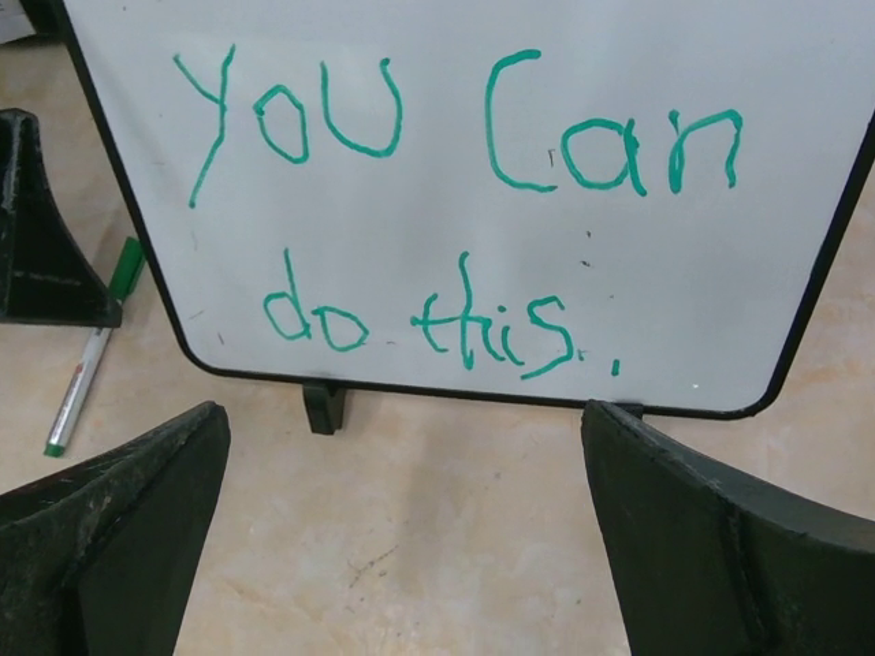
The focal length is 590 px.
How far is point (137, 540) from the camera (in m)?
0.097
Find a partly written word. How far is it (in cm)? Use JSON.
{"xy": [729, 116], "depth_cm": 20.2}
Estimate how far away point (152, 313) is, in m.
0.369
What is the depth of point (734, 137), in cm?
20.5
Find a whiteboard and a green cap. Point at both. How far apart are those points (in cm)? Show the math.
Whiteboard: pixel (479, 198), depth ~ 23.8 cm
Green cap: pixel (129, 267), depth ~ 37.6 cm
Difference across the image ~ 21.0 cm
Depth difference = 37.6 - 23.8 = 13.8 cm
Distance = sqrt(difference across the image**2 + depth difference**2) = sqrt(21.0**2 + 13.8**2) = 25.1 cm
